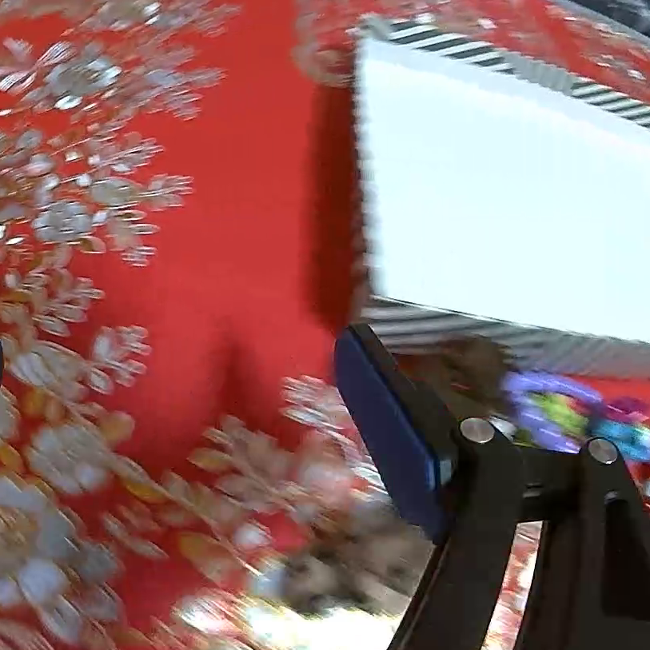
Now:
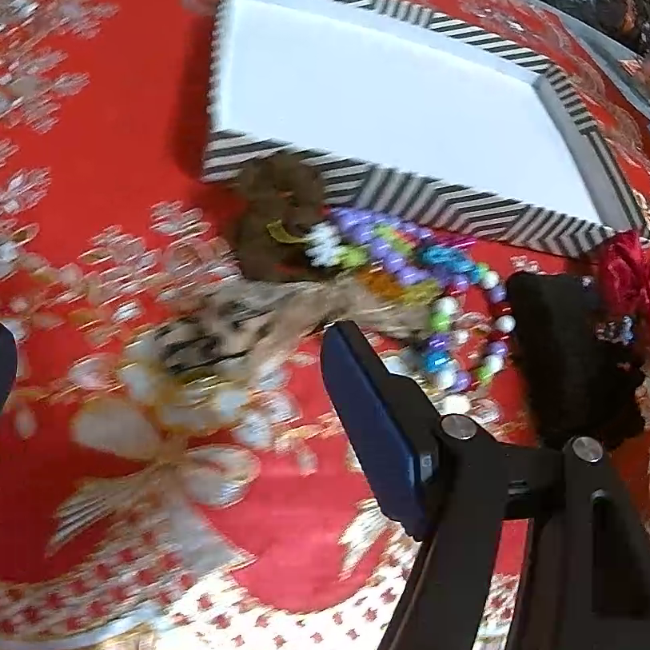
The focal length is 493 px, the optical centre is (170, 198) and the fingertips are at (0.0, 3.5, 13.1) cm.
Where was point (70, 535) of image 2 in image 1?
out of view
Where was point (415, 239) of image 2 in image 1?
[585, 410]
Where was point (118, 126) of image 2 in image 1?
[236, 258]
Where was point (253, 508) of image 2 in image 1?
out of view
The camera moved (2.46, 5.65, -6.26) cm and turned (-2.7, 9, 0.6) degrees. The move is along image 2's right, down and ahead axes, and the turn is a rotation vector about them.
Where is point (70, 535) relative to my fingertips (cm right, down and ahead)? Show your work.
Match in image 1: out of view, so can't triangulate
Estimated depth ≈ 14.0 cm
Right of the camera ≈ -3.5 cm
Down from the camera ≈ 11.8 cm
From the fingertips = (right, down, depth) - fingertips = (-3.5, 11.8, 14.0) - (0.0, 3.5, 13.1) = (-3.5, 8.3, 0.9) cm
Would closing now pinch that exact spot? no
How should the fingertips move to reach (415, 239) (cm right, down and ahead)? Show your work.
Match in image 1: (585, 410)
Lens distortion: too large to triangulate
Estimated depth ≈ 22.5 cm
Right of the camera ≈ 12.3 cm
Down from the camera ≈ 2.1 cm
From the fingertips = (right, down, depth) - fingertips = (12.3, 2.1, 22.5) - (0.0, 3.5, 13.1) = (12.3, -1.4, 9.4) cm
Would closing now pinch that exact spot? no
